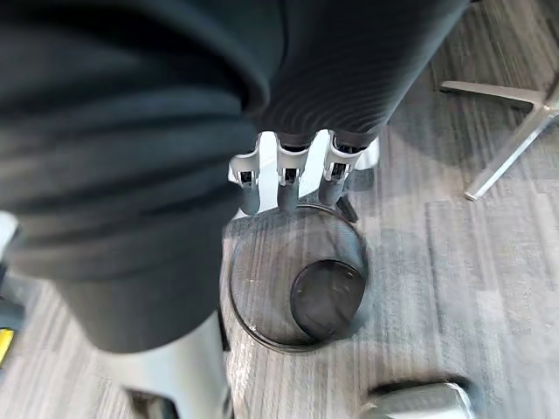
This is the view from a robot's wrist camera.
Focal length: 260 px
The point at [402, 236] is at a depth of 60 centimeters.
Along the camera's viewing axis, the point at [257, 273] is 71 centimeters out.
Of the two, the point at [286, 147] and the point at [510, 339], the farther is the point at [510, 339].
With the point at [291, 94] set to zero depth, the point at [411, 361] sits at 44 centimeters.
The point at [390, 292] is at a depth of 57 centimeters.
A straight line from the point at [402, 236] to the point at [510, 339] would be 25 centimeters long.
